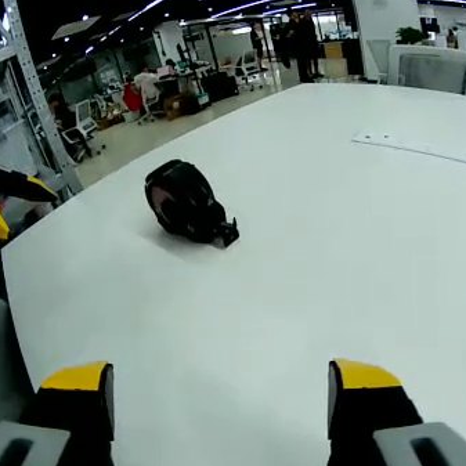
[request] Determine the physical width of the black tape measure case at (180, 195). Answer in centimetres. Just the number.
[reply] 10.1
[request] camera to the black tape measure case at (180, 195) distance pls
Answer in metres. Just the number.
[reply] 0.310
